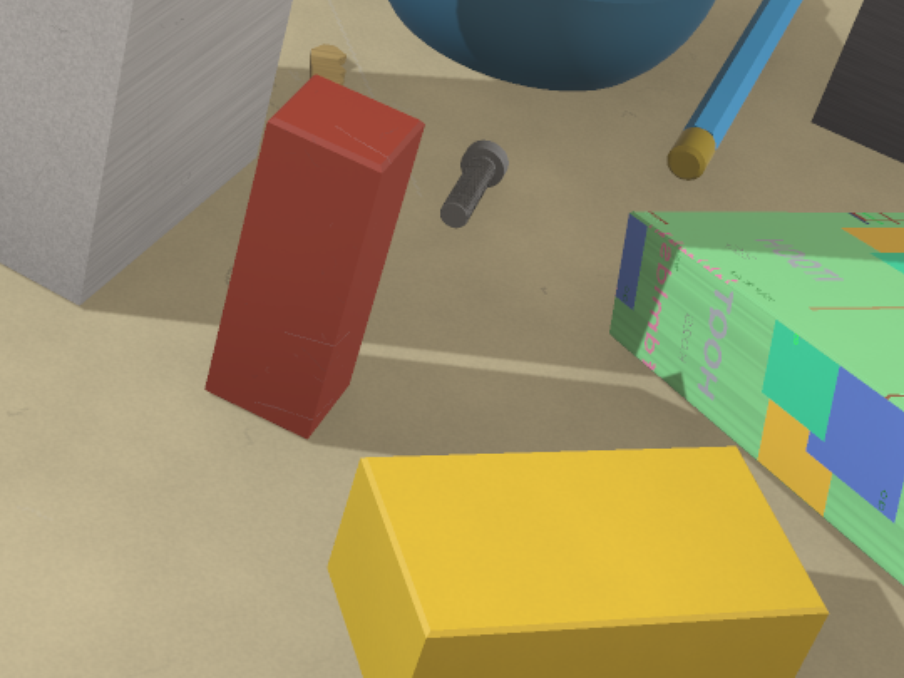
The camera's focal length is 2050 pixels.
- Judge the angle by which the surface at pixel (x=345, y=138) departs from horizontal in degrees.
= 1
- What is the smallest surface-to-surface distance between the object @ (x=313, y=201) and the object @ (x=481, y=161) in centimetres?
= 5
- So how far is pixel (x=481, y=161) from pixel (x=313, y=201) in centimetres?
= 10
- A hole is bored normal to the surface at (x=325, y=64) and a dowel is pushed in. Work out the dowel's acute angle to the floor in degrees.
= 90
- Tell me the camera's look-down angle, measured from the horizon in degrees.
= 38
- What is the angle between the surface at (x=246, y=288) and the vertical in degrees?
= 0
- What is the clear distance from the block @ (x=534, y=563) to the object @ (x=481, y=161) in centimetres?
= 8
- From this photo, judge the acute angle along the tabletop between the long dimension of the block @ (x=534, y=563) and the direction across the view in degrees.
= 17
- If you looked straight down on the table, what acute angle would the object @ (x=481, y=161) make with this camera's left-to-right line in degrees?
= 72
